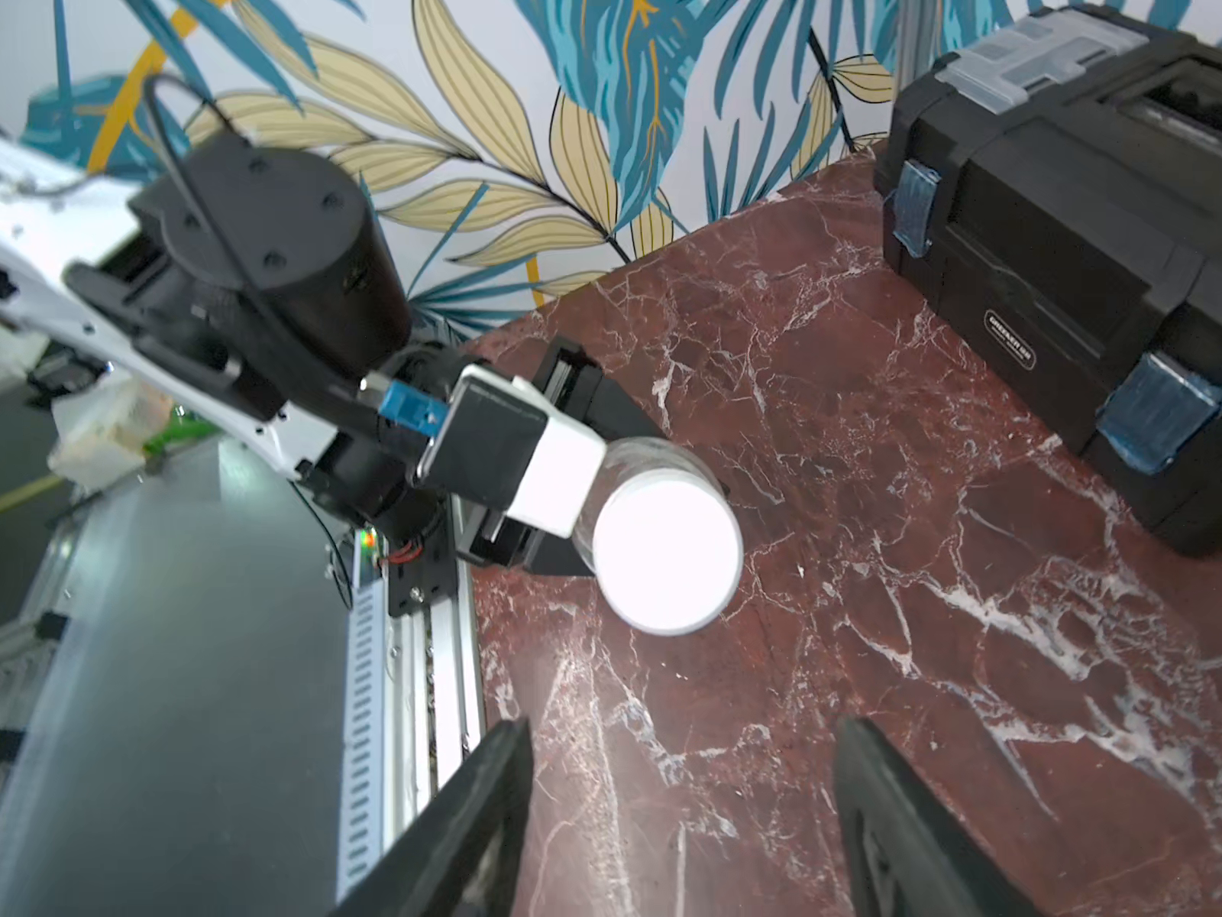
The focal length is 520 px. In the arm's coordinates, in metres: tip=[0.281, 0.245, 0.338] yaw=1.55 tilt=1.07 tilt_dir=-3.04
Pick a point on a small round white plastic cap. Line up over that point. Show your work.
Small round white plastic cap: pixel (667, 533)
Spot straight below the gripper: (777, 803)
Gap right in the picture ~ -0.005 m
Gap up in the picture ~ 0.044 m
Picture right, in the arm's axes = (cos(yaw), sin(yaw)) = (cos(1.55), sin(1.55)) = (0.021, 1.000)
Picture up, in the arm's axes = (-sin(yaw), cos(yaw)) = (-1.000, 0.021)
Move = gap right * picture right + gap up * picture up = -0.005 * (0.021, 1.000) + 0.044 * (-1.000, 0.021) = (-0.044, -0.004) m
Target = tip + move = (0.281, 0.245) + (-0.044, -0.004) = (0.237, 0.241) m
Length of the move = sqrt((-0.044)**2 + (-0.004)**2) = 0.044 m
Lined up already (within 0.02 m)? 0.044 >= 0.02, so no
